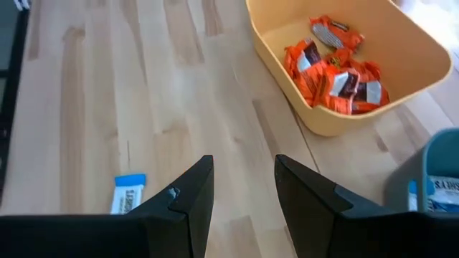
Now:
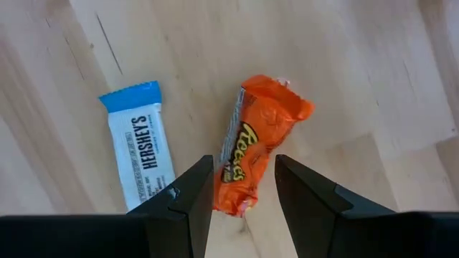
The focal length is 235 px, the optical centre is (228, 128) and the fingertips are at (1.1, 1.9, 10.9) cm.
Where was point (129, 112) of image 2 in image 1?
[126, 187]
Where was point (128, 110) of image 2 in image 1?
[126, 186]
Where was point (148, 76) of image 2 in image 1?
[142, 171]
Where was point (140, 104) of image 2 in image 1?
[133, 184]
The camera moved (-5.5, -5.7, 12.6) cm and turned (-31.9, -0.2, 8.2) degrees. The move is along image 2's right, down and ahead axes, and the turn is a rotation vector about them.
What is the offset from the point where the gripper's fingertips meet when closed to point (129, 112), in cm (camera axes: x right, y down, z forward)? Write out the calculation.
In image 1: (126, 187)
Lens distortion: small
With the camera's turn undone = (126, 187) rotated by (31.9, 0.2, -8.2) degrees = (127, 67)
Shift in y = 67 − 112 = -45 px
Pixels from centre = 67 − 128 = -61 px
Depth = (focal length × move down − pixels from centre × move ahead) / shift = (235 × (-5.7) − (-61) × 12.6) / (-45) = (-1339.5 − (-768.6)) / (-45) = -570.9 / (-45) = 12.7 cm
Right of the camera = (x − centre x) × depth / focal length = (129 − 228) × 12.7 / 235 = -5.4 cm
Down from the camera = (y − centre y) × depth / focal length = (112 − 128) × 12.7 / 235 = -0.9 cm
From the fingertips = (right, down, depth) − fingertips = (-5.4, -0.9, 12.7) − (1.1, 1.9, 10.9) = (-6.5, -2.8, 1.8) cm
Would the fingertips close on that exact spot? no
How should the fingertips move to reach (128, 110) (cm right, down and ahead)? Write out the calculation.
In image 1: (126, 186)
Lens distortion: small
With the camera's turn undone = (126, 186) rotated by (31.9, 0.2, -8.2) degrees = (126, 66)
Shift in y = 66 − 110 = -44 px
Pixels from centre = 66 − 128 = -62 px
Depth = (focal length × move down − pixels from centre × move ahead) / shift = (235 × (-5.7) − (-62) × 12.6) / (-44) = (-1339.5 − (-781.2)) / (-44) = -558.3 / (-44) = 12.7 cm
Right of the camera = (x − centre x) × depth / focal length = (128 − 228) × 12.7 / 235 = -5.4 cm
Down from the camera = (y − centre y) × depth / focal length = (110 − 128) × 12.7 / 235 = -1.0 cm
From the fingertips = (right, down, depth) − fingertips = (-5.4, -1.0, 12.7) − (1.1, 1.9, 10.9) = (-6.5, -2.9, 1.8) cm
Would the fingertips close on that exact spot? no
